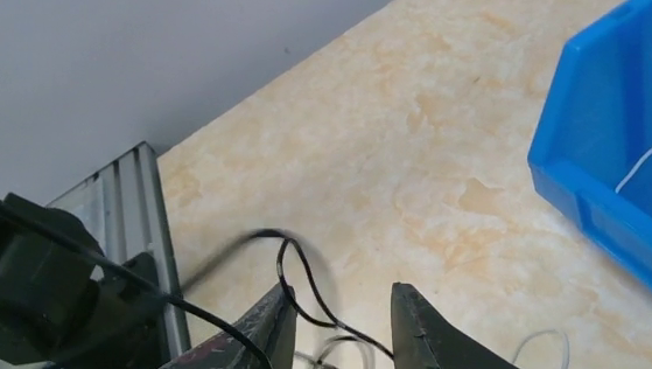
Query: How far from the camera would you say point (257, 327) is? No need to be exact.
Result: roughly 10 centimeters
Query: When you look at this photo, can you tell me which of the two, point (344, 157) or point (608, 265), is positioned farther away from the camera that took it?
Result: point (344, 157)
Query: Say which is more distant from the camera: point (14, 49) or point (603, 102).
Result: point (14, 49)
Query: How far away does point (12, 22) sit from the point where this was shot? No need to be exact.
Result: roughly 54 centimeters
Query: Report the depth value at point (8, 167). No need to be exact.
Result: roughly 62 centimeters
Query: I'm wondering how far point (257, 327) is from point (12, 22). No need to be exact.
Result: roughly 57 centimeters
Query: How long would a straight line from point (14, 49) to point (344, 157) be? No need to be exact.
Result: roughly 37 centimeters
Query: If you stretched a string from point (608, 265) straight to point (603, 102), how long would it be? No need to be exact.
Result: roughly 9 centimeters
